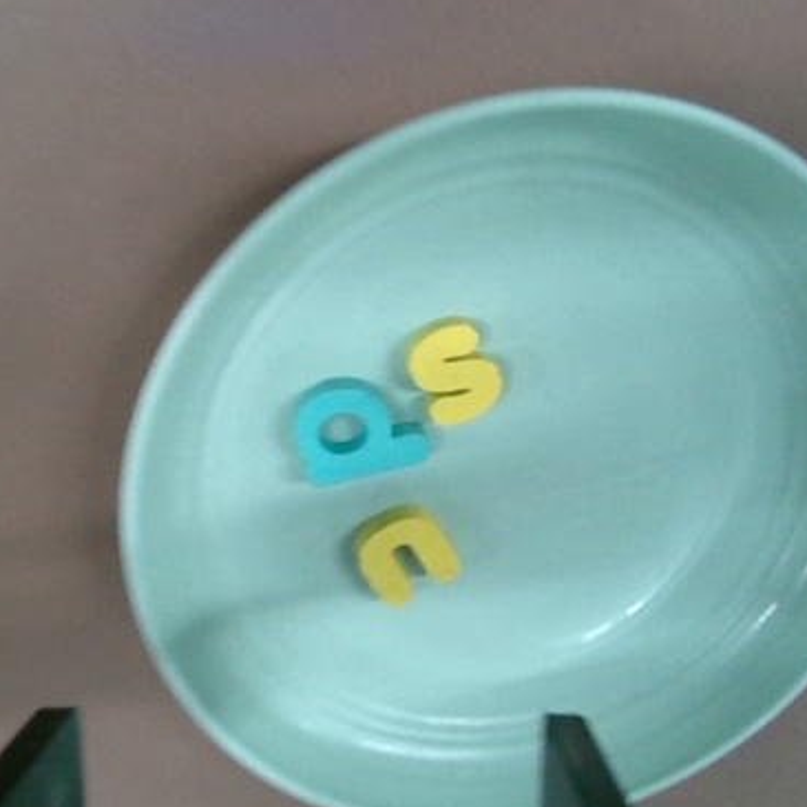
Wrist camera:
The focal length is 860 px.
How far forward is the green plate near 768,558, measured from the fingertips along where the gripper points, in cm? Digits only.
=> 7.9
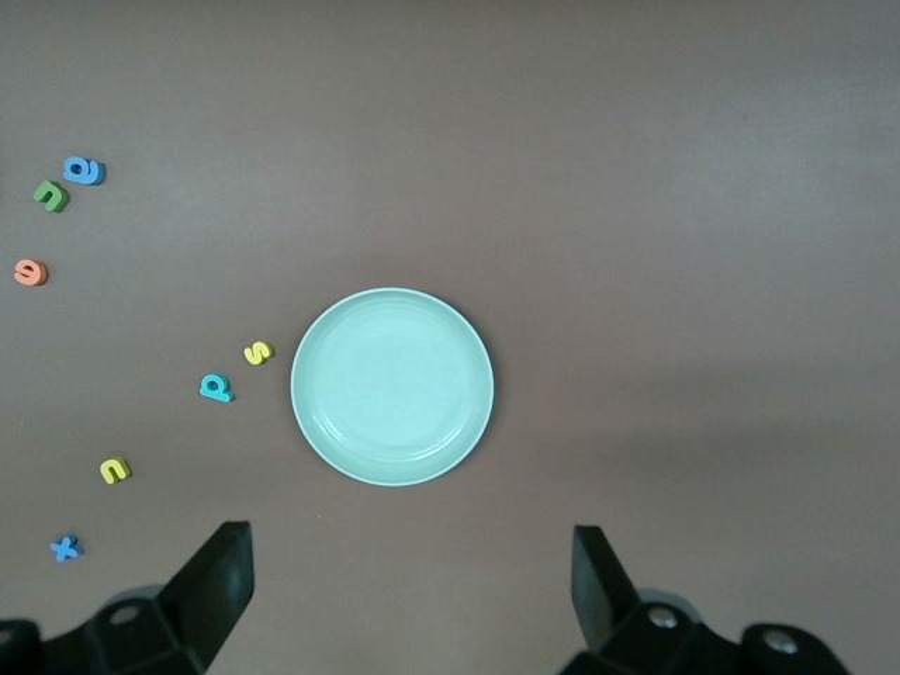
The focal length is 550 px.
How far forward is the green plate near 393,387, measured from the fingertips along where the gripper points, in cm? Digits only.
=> 39.0
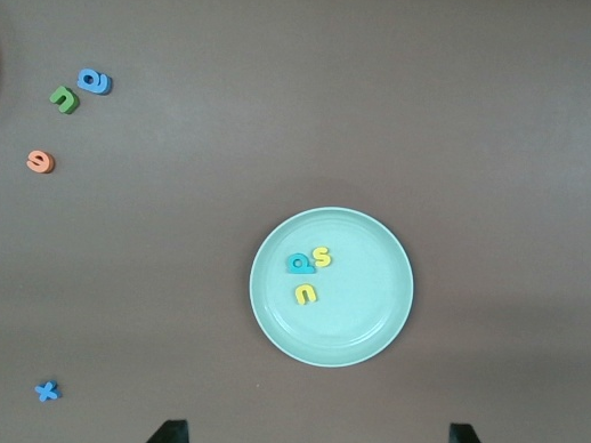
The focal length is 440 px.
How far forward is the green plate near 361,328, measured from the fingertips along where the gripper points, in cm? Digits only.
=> 39.8
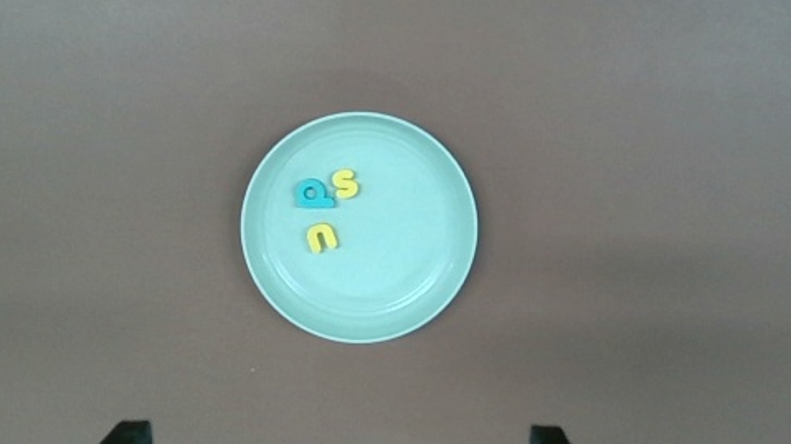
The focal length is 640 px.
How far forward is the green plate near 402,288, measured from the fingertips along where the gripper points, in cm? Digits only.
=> 39.8
